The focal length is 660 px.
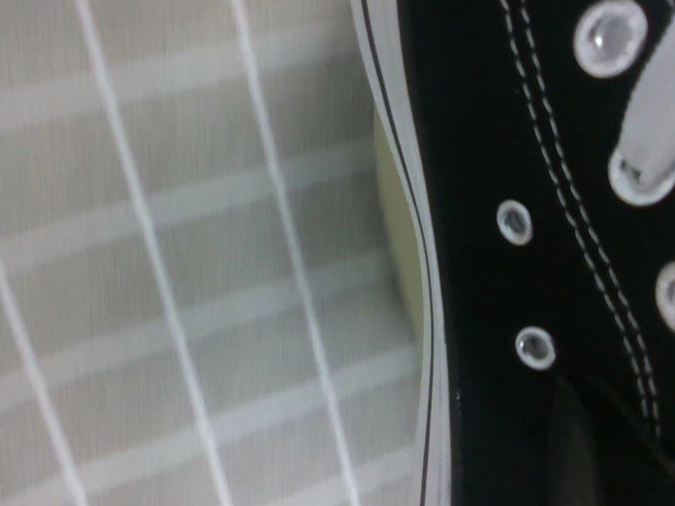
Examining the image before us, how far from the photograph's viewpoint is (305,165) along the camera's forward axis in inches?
10.14

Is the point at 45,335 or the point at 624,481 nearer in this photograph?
the point at 624,481

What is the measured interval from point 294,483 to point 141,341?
8.7cm

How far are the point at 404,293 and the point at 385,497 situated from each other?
0.092m

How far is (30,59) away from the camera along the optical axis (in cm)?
22.6

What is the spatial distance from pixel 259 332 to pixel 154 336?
0.039 m

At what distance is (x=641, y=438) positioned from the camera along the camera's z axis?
0.305 feet

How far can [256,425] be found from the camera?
0.873 feet

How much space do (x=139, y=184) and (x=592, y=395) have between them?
183 mm

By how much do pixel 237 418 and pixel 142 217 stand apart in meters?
0.087

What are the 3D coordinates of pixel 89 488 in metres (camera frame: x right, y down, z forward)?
(-0.092, 0.088, 0.250)

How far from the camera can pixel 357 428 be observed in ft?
0.915

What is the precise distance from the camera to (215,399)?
0.853 ft

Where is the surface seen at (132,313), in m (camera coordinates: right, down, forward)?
(-0.075, 0.022, 0.247)

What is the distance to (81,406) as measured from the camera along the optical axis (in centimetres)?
24.6

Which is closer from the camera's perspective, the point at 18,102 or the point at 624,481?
the point at 624,481

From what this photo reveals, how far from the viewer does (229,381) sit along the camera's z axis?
26.1 cm

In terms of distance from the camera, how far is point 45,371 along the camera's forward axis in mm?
241

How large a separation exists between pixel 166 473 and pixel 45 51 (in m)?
0.159

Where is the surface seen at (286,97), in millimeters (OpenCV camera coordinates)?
(-19, -59, 252)
